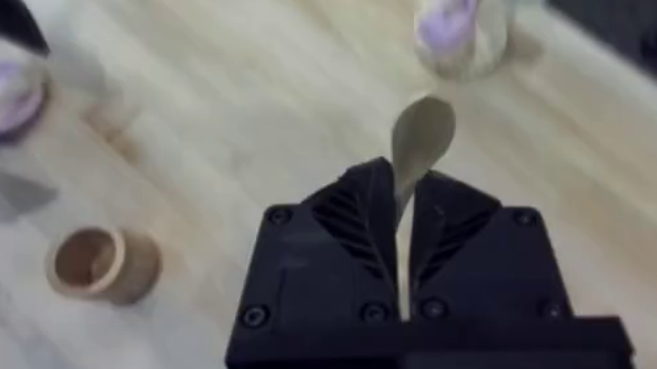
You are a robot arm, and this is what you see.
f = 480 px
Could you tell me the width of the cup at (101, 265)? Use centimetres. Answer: 5.6
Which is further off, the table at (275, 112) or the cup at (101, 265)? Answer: table
